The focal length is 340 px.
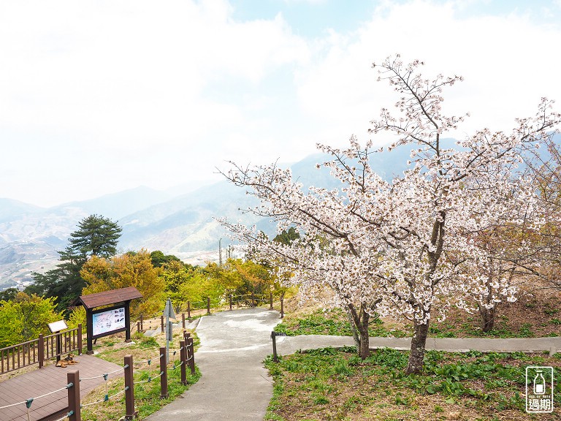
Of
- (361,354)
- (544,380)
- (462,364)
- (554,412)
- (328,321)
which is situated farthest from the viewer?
(328,321)

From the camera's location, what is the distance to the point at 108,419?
7.48 metres

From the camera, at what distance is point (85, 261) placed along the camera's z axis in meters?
42.7

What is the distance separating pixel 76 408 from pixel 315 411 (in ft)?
15.5

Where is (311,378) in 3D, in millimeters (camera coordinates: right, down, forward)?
(876, 4752, 9578)

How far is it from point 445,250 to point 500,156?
279 cm

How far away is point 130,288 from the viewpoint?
18000 mm

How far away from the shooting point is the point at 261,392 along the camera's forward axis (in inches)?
358

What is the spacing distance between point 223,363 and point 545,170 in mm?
13361

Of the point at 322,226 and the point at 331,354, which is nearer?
the point at 322,226

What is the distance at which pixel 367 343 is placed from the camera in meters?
10.9

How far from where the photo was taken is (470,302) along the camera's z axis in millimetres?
15859

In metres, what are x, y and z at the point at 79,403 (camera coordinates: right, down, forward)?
(-3.75, 3.60, 6.32)

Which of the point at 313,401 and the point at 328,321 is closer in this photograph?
the point at 313,401

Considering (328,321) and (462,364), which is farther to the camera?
(328,321)

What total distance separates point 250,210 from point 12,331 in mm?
15963

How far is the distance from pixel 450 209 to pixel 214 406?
282 inches

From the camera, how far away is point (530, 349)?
10.5 meters

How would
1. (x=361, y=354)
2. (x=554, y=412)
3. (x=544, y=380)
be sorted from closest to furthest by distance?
(x=554, y=412), (x=544, y=380), (x=361, y=354)

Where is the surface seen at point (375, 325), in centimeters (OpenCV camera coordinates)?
(429, 522, 1541)

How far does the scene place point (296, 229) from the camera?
998cm

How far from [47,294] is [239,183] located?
42.7m

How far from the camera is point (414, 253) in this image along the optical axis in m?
8.12
